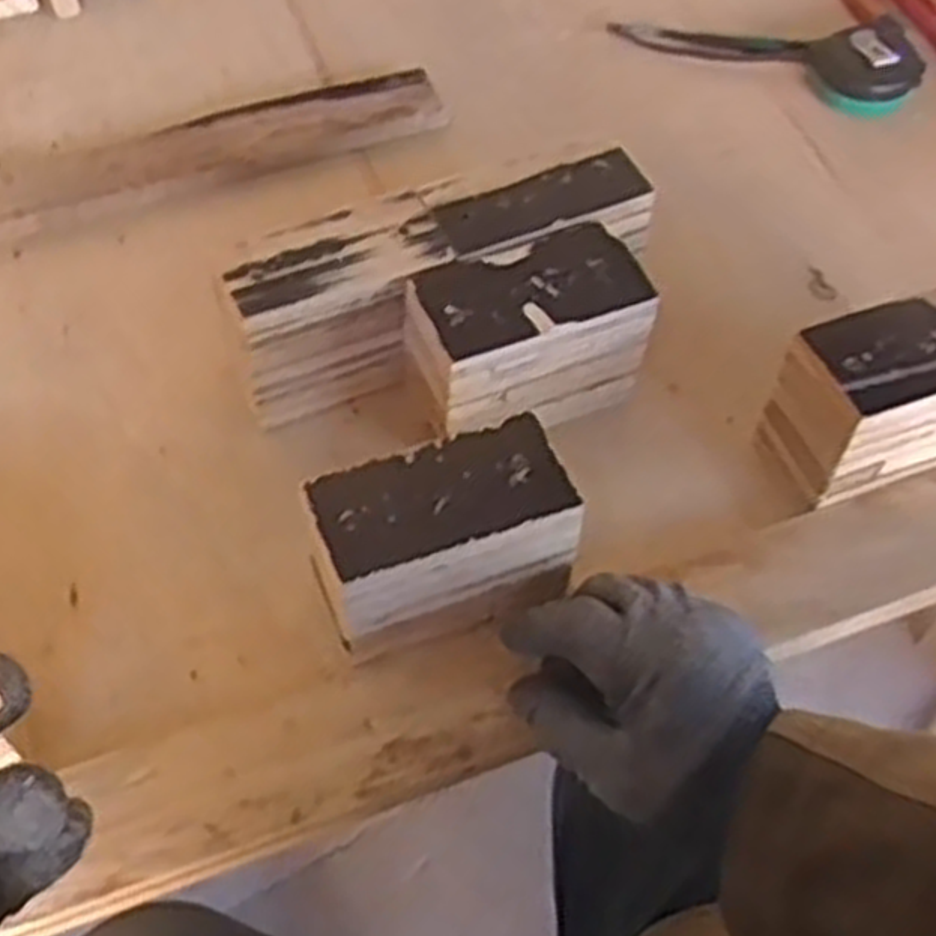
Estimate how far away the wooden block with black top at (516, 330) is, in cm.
65.1
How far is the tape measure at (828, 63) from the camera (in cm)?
84.4
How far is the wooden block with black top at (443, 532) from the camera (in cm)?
56.9
